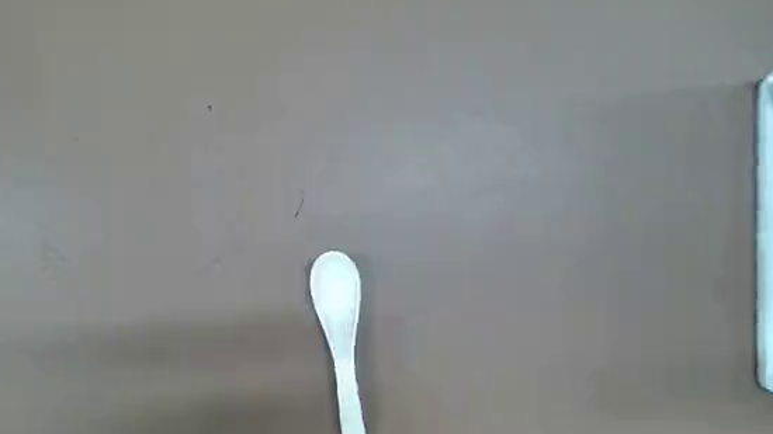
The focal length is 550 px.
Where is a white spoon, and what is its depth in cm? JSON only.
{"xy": [335, 271], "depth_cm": 39.1}
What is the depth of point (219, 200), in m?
0.399
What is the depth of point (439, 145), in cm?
39.8
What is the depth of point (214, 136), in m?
0.396
